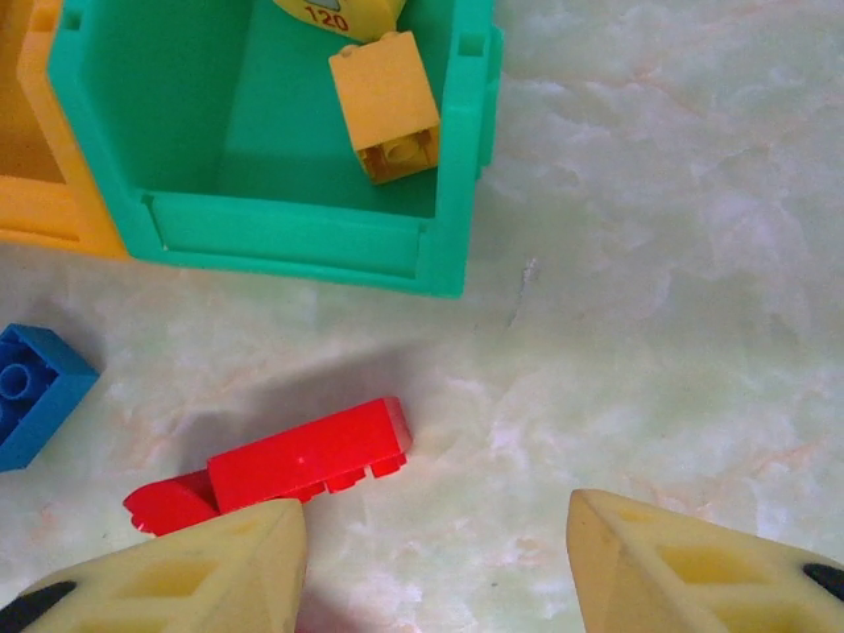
If the gripper is at the image centre, which way, left or right, must it move in the image to reach the red lego brick at x=165, y=507?

left

In the camera view, is neither 'the gripper is left of the blue brick at x=45, y=379' nor 'the blue brick at x=45, y=379 is right of the gripper' false?

no

Which side of the photo, bottom or top, should a crop start from so that the red lego brick at x=165, y=507 disappears before the blue brick at x=45, y=379?

bottom

Would the horizontal pixel coordinate of the centre be larger than that of the red lego brick at x=165, y=507?

yes

